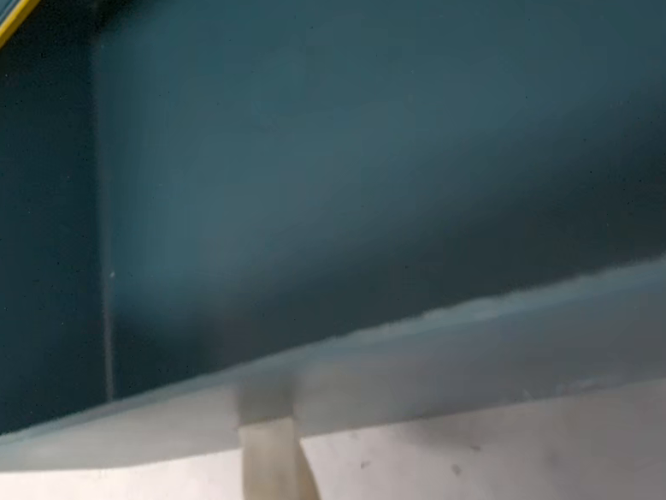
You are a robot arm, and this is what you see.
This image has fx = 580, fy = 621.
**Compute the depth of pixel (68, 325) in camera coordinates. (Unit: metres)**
0.184

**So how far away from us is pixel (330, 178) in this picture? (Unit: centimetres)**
15.3

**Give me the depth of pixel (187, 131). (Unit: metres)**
0.185

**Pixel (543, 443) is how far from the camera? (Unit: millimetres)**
130

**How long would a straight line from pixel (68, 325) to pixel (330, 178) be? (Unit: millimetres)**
103

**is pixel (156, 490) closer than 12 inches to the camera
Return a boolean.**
true

